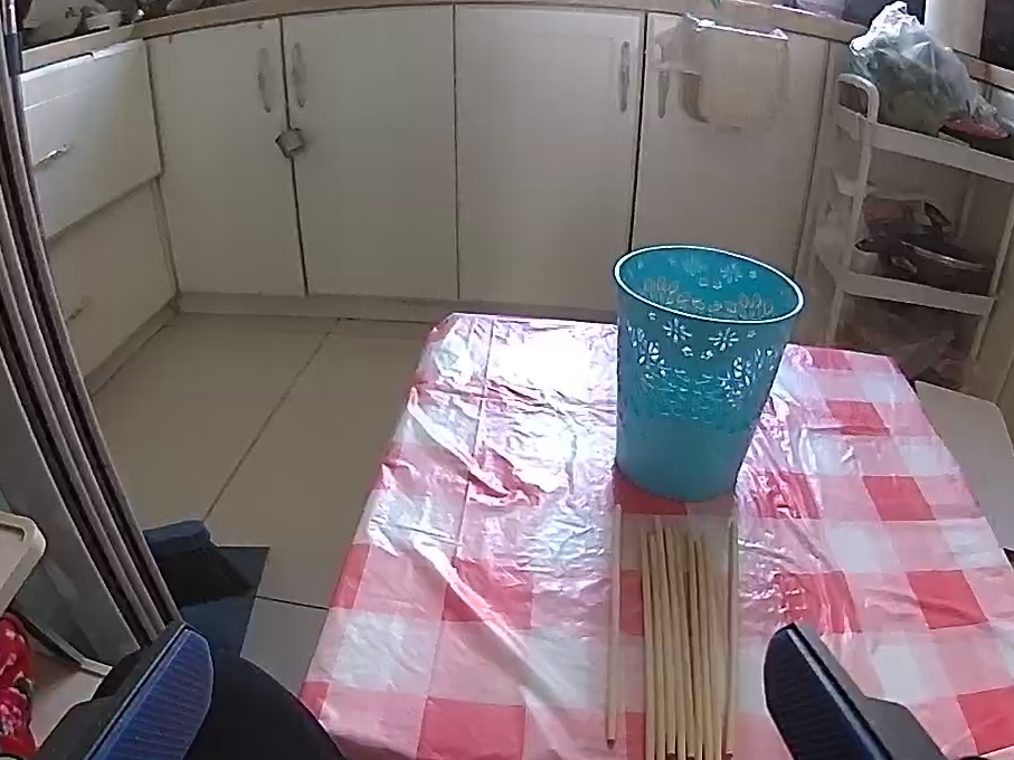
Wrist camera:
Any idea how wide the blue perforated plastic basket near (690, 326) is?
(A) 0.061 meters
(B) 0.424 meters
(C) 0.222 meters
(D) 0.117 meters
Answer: D
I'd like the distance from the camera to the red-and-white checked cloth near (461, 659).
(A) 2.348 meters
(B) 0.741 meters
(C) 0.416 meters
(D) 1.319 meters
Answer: C
